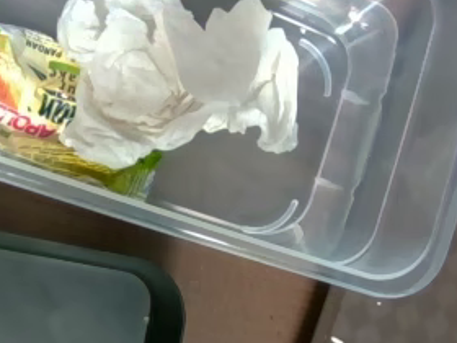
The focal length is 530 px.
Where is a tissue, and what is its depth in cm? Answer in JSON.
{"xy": [181, 79], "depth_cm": 19.4}
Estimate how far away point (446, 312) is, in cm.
28.1
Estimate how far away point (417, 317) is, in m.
0.28
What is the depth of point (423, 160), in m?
0.19
